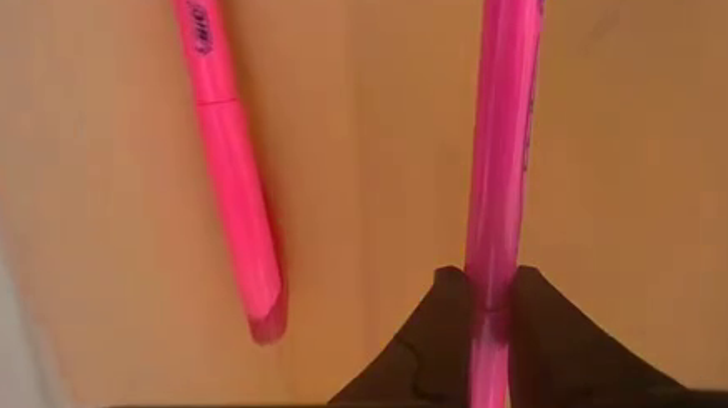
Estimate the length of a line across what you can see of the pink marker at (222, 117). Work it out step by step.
True span ≈ 1.1 cm
Opposite edges: (200, 123), (244, 113)
Span in pixels = √((244 − 200)² + (123 − 113)²) = 45 px
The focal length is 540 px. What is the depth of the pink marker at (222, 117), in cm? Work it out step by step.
Distance = focal length × true span / span in pixels = 540 × 1.1 / 45 = 13.2 cm
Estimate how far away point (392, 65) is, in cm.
14.4
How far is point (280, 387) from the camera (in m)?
0.171
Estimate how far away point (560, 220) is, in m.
0.163
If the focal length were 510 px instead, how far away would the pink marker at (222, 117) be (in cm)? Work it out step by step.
Distance = focal length × true span / span in pixels = 510 × 1.1 / 45 = 12.5 cm
